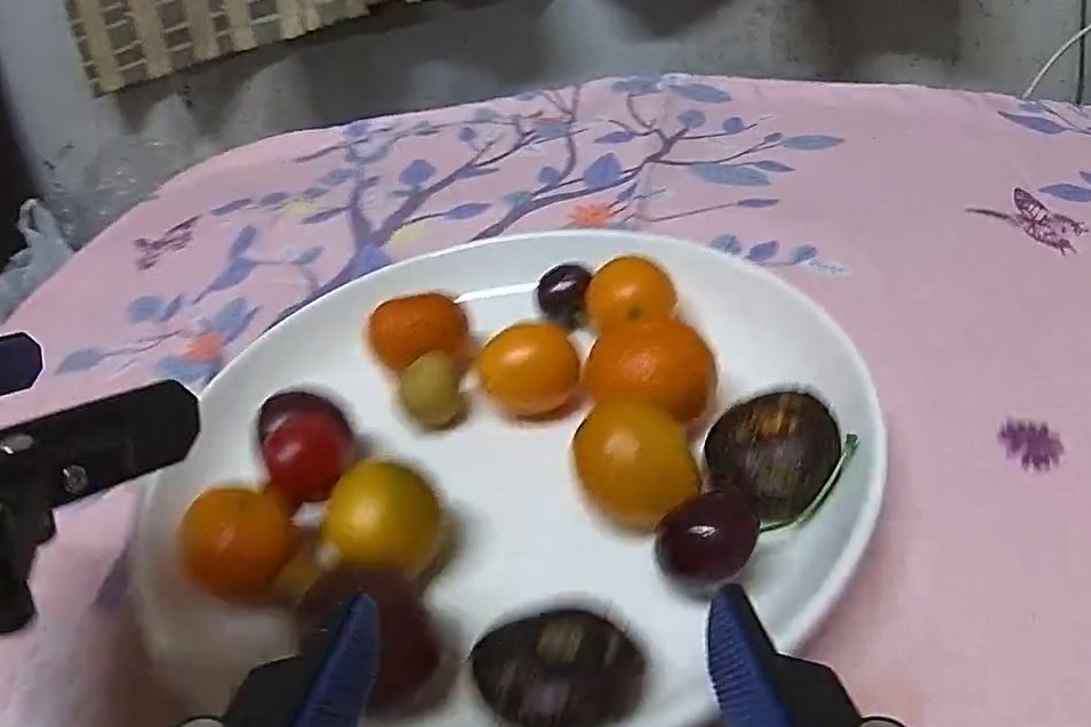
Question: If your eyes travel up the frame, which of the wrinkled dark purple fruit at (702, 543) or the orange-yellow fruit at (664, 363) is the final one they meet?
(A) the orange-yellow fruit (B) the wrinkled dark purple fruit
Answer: (A)

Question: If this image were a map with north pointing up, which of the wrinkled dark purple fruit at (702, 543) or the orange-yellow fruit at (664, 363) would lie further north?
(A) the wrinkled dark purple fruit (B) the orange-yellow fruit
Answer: (B)

